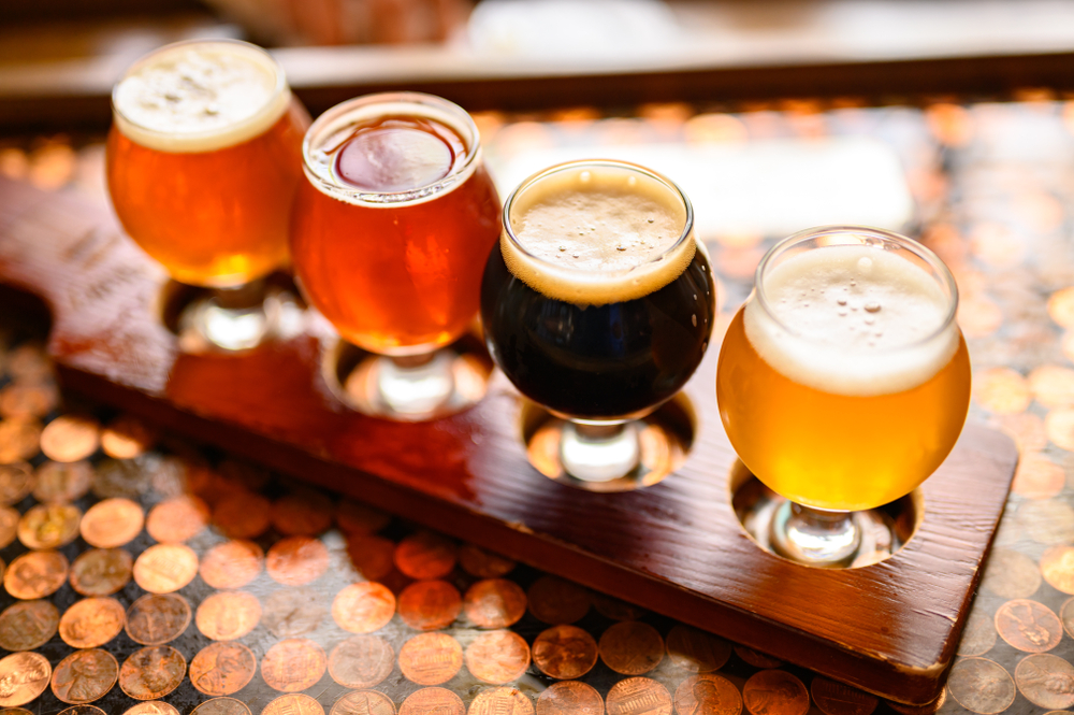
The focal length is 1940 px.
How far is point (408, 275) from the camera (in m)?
0.572
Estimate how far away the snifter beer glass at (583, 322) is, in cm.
54.5
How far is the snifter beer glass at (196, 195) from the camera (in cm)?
59.8
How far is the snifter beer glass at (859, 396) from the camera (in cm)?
52.3
